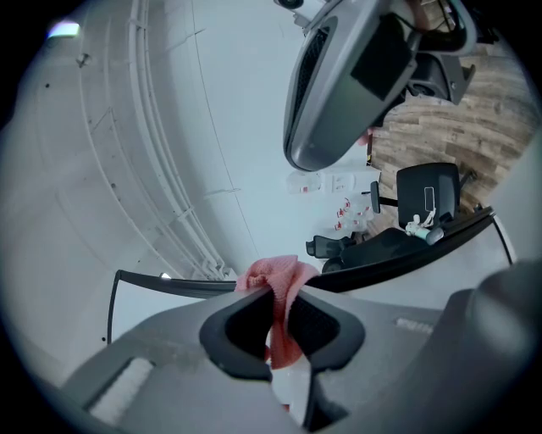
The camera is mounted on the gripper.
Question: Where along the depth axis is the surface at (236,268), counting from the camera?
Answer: Somewhere near 126.2 inches.

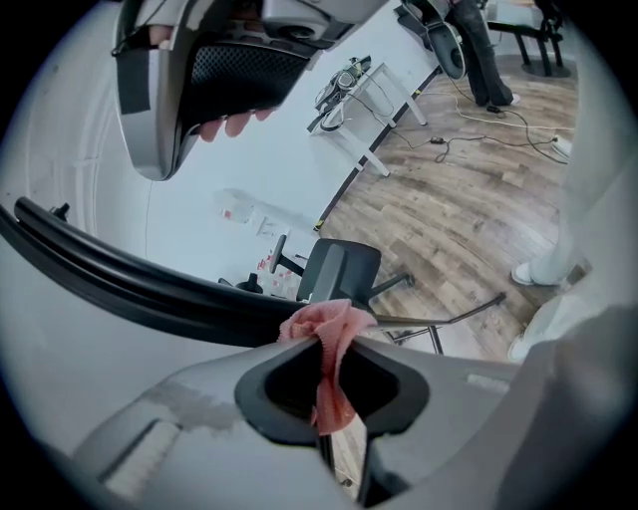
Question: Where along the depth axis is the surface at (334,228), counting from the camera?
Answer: Somewhere near 68.5 inches.

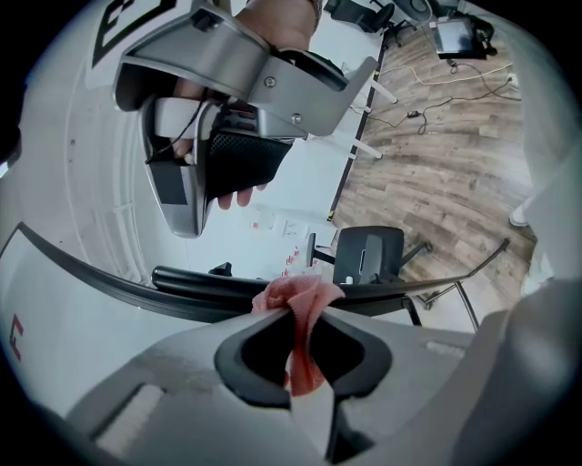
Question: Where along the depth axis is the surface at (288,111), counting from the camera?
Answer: Somewhere near 2.8 inches.

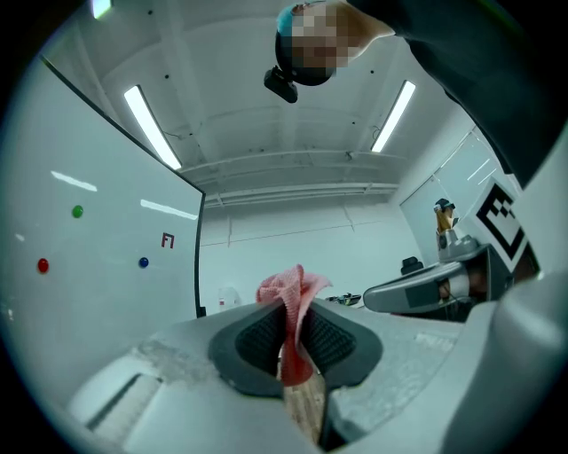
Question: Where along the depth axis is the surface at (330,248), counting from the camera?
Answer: Somewhere near 96.6 inches.

